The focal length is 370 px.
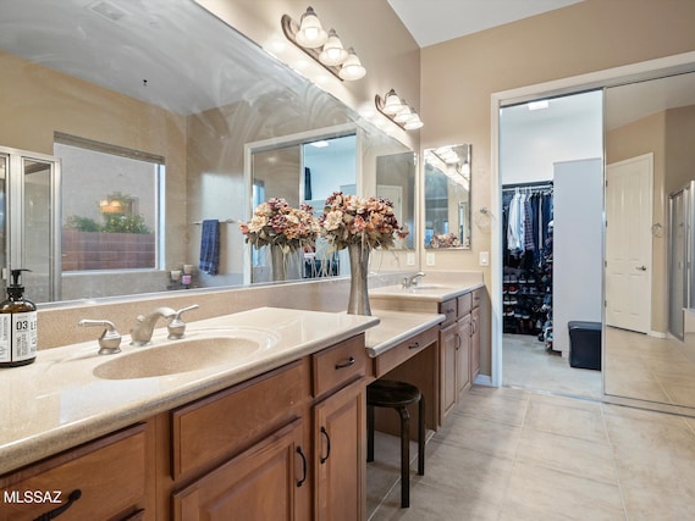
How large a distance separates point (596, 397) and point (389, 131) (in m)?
2.71

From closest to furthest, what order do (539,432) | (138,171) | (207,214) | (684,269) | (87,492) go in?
(87,492) → (138,171) → (207,214) → (539,432) → (684,269)

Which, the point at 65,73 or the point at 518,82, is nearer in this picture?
the point at 65,73

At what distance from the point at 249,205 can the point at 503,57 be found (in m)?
2.80

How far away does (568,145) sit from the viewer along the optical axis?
494 centimetres

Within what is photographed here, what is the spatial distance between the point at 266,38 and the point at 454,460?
239 cm

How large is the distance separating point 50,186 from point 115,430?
0.77 metres

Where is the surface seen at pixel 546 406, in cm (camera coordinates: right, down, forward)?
(151, 111, 278)

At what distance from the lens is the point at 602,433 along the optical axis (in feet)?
7.77

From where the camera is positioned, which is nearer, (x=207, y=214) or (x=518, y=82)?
(x=207, y=214)

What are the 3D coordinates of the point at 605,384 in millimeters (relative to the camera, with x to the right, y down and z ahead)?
(2076, 1004, 2968)

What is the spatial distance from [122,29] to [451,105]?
290cm

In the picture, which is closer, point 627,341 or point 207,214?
point 207,214

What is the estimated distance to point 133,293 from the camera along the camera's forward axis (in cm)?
121

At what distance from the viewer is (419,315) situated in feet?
7.13

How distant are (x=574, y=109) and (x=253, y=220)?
4765mm

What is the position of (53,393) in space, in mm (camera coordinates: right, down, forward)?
(-532, 241, 660)

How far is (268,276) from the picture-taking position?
5.76ft

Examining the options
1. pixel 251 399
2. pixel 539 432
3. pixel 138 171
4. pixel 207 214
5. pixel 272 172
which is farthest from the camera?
pixel 539 432

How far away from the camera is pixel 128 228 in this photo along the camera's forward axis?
1.19 meters

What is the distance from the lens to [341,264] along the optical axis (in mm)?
2273

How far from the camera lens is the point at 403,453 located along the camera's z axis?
166 cm

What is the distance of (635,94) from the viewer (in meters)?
2.91
